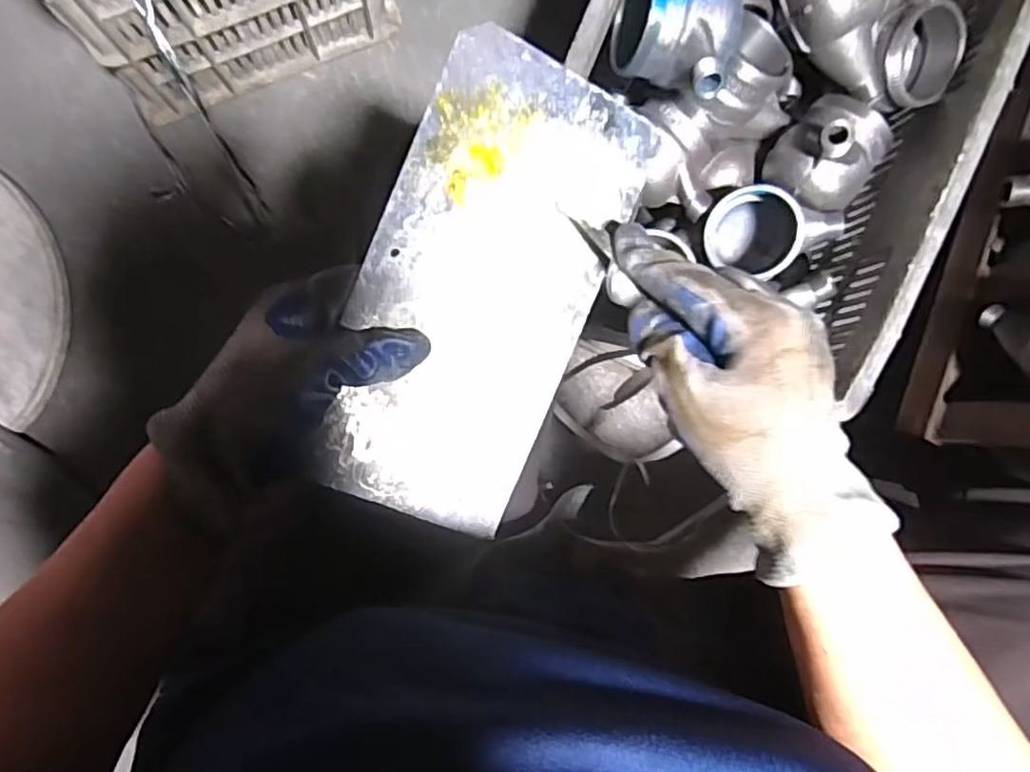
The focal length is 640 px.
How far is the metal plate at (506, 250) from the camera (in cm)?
33.0
